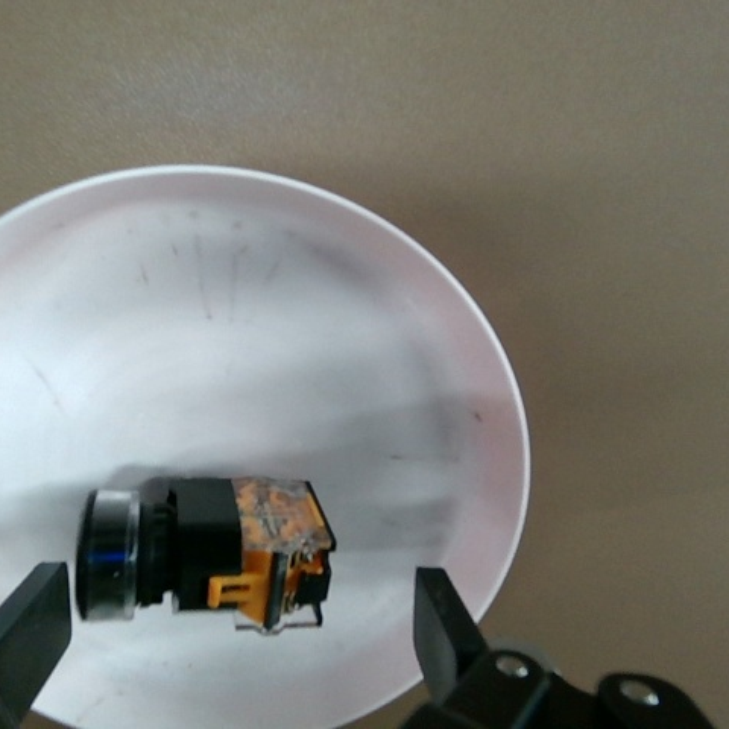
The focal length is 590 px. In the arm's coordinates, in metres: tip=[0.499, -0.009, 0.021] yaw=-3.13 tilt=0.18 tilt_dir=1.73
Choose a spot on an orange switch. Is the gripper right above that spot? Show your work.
Orange switch: pixel (207, 550)
Where the gripper would land: (247, 581)
Error right in the picture ~ -0.010 m
Error up in the picture ~ 0.015 m
Picture right, in the arm's axes = (cos(yaw), sin(yaw)) = (cos(-3.13), sin(-3.13)) = (-1.000, -0.012)
Picture up, in the arm's axes = (-sin(yaw), cos(yaw)) = (0.012, -1.000)
Move = error right * picture right + error up * picture up = -0.010 * (-1.000, -0.012) + 0.015 * (0.012, -1.000) = (0.010, -0.015) m
New position = tip + move = (0.499, -0.009) + (0.010, -0.015) = (0.509, -0.024) m
Distance to move = sqrt(0.010**2 + (-0.015)**2) = 0.018 m
Lined up (within 0.02 m)? 0.018 < 0.02, so yes
